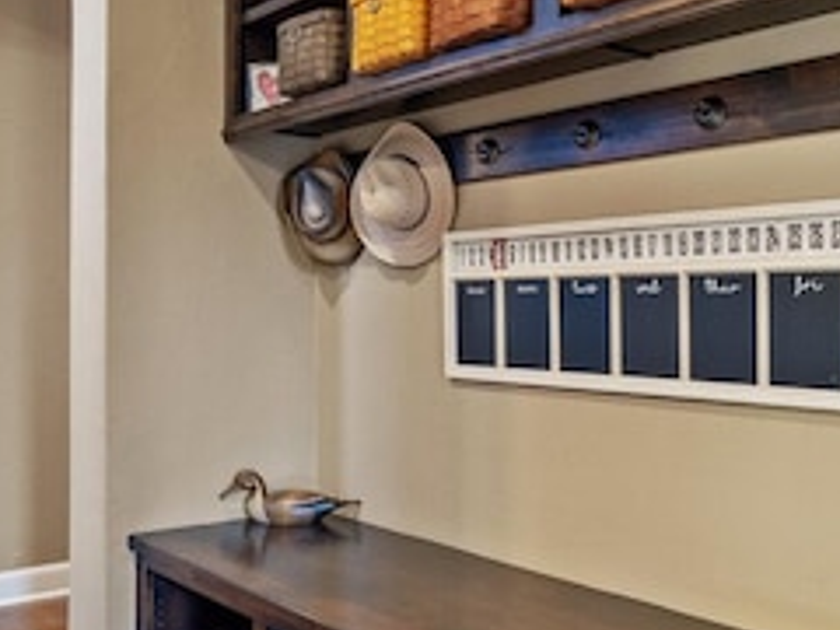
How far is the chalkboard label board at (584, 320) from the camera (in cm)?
226.6
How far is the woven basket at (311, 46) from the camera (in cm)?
254.1
